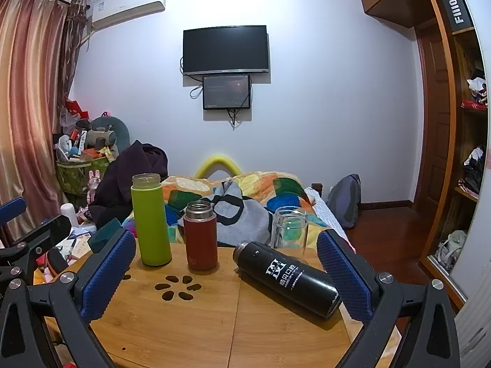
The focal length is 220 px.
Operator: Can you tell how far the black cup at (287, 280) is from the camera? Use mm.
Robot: approximately 277 mm
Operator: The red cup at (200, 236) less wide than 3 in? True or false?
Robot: true
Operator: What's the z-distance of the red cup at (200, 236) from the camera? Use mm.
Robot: approximately 367 mm
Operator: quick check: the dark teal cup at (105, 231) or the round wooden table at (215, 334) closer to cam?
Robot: the round wooden table
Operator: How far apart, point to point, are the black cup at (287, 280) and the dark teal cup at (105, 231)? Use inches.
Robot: approximately 14.4 in
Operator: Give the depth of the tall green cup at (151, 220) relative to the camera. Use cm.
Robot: approximately 37.6 cm
